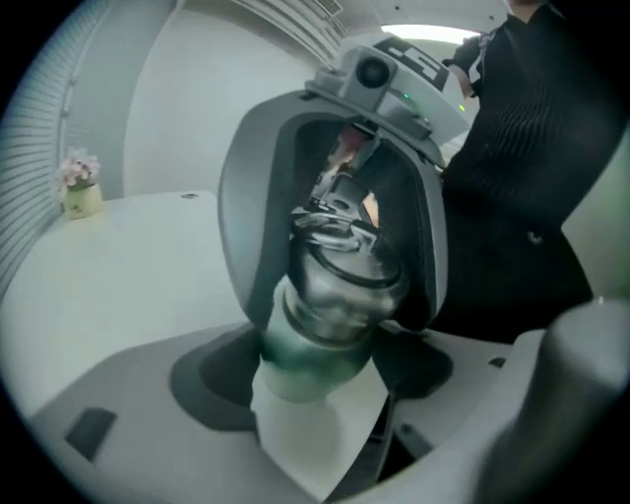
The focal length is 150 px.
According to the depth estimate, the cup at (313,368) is 51 millimeters from the camera.
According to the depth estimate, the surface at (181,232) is 250 millimeters from the camera.
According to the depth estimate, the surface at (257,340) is 60 millimeters from the camera.
